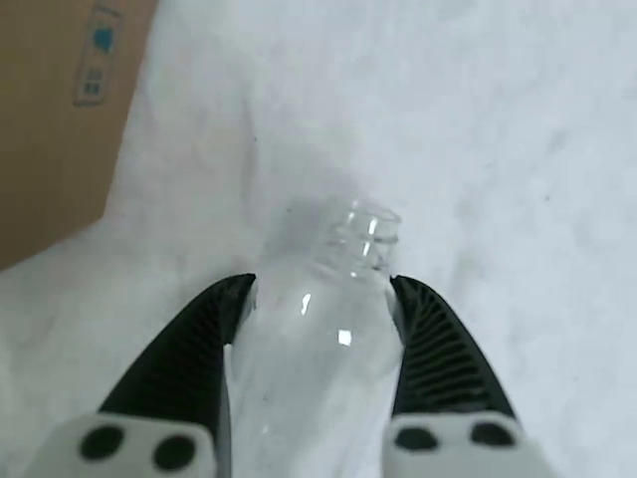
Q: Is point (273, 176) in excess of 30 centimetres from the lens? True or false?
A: false
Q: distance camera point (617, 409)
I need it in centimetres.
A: 15.6 centimetres
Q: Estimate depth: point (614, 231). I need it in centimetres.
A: 14.1 centimetres
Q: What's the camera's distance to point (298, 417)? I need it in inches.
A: 6.1 inches
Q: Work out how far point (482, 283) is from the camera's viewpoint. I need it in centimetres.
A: 14.5 centimetres
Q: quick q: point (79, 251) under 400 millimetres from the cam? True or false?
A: true
